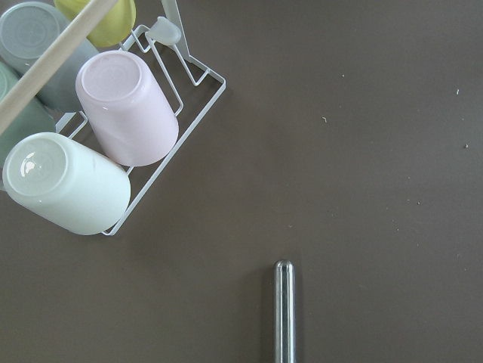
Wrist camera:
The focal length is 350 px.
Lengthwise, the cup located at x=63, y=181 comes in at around 10.0 centimeters.
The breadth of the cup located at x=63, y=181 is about 6.2 centimeters.
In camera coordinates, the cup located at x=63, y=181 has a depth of 25.0 centimeters.
